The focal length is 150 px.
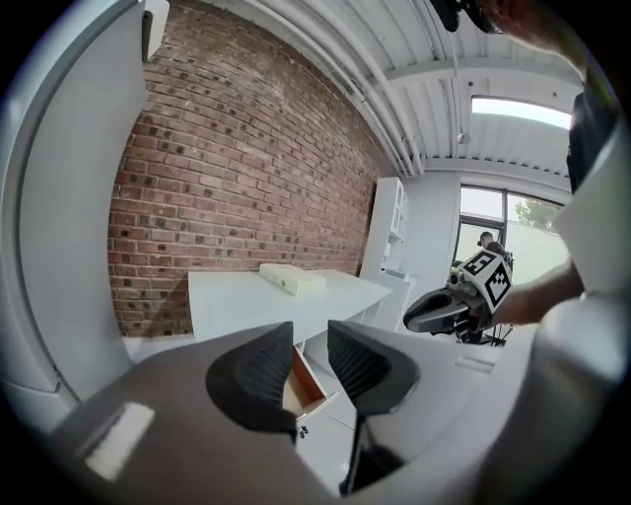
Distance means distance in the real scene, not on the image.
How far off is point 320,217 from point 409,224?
220.0 cm

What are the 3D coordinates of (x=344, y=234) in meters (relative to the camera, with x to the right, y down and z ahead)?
(0.347, -0.153, 1.522)

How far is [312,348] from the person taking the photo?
44.68 inches

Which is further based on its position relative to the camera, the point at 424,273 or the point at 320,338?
the point at 424,273

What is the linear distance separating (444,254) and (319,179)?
8.390 ft

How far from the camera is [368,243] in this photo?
1.79 meters

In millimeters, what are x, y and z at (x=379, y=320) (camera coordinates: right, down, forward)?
(824, 869, 1611)

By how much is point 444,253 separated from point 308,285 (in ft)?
8.97

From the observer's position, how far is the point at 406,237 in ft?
8.26

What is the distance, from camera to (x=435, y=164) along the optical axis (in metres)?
2.11

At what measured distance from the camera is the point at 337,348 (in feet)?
0.32

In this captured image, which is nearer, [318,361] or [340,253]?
[318,361]

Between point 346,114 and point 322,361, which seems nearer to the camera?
point 322,361

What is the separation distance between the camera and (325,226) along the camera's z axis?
4.233 feet

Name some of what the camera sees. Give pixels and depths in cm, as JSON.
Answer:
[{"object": "drawer", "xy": [307, 385], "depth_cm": 41.9}]

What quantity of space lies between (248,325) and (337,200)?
1.25 meters

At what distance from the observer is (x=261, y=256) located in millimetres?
916

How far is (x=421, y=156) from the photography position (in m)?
2.15
